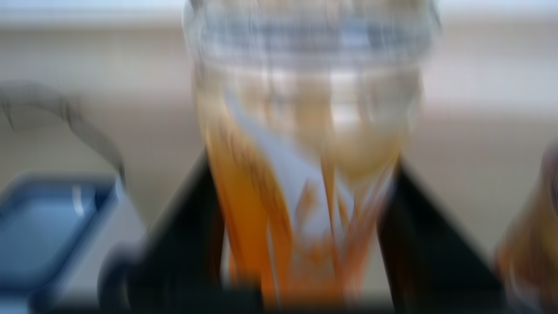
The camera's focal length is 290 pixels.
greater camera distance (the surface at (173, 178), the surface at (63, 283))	The surface at (173, 178)
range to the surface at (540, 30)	0.338 m
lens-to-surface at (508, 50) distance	0.356 m
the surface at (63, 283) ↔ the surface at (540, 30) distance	0.517 m
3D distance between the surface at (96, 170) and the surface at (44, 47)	0.278 m
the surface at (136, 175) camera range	0.310 m
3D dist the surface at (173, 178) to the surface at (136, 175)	0.044 m
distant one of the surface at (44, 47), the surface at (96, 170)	The surface at (44, 47)
